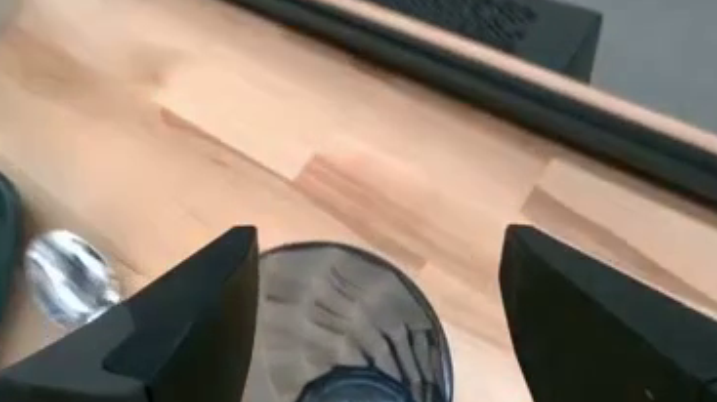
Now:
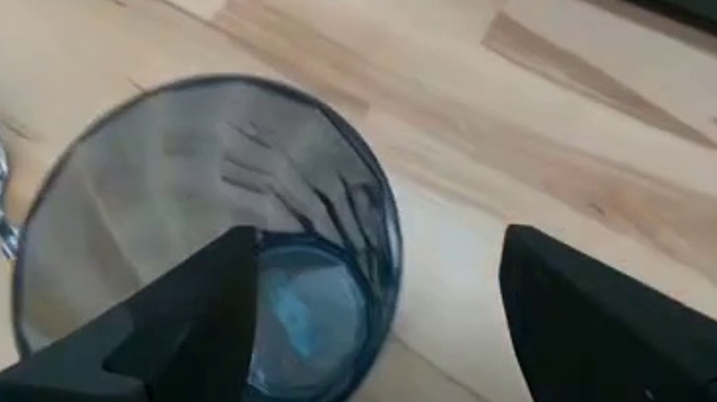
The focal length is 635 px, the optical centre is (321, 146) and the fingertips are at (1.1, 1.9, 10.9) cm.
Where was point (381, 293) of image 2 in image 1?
out of view
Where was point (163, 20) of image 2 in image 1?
[254, 179]
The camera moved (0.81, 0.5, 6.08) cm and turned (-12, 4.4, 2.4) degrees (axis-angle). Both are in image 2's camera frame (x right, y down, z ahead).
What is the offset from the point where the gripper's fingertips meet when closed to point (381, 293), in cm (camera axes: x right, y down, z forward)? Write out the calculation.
Match in image 1: out of view, so can't triangulate
Depth by eye ~ 15.6 cm
Right of the camera = (x - centre x) * depth / focal length = (381 - 321) * 15.6 / 635 = 1.5 cm
Down from the camera = (y - centre y) * depth / focal length = (293 - 146) * 15.6 / 635 = 3.6 cm
From the fingertips = (right, down, depth) - fingertips = (1.5, 3.6, 15.6) - (1.1, 1.9, 10.9) = (0.4, 1.7, 4.7) cm
Would closing now pinch that exact spot? no
